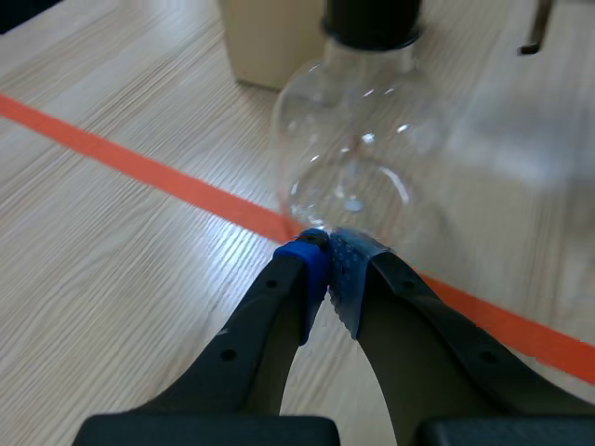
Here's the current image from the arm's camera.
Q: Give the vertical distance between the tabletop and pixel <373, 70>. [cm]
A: 10.3
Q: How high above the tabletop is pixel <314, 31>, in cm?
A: 5.2
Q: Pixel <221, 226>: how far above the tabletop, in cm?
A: 0.0
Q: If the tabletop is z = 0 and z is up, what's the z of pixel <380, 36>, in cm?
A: 11.8
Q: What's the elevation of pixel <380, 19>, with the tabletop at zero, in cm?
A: 12.3
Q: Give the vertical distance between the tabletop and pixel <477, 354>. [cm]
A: 11.6
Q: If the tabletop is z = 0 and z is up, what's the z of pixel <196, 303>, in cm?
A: 0.0
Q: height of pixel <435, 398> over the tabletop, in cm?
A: 10.4
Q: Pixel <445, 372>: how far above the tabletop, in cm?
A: 11.1
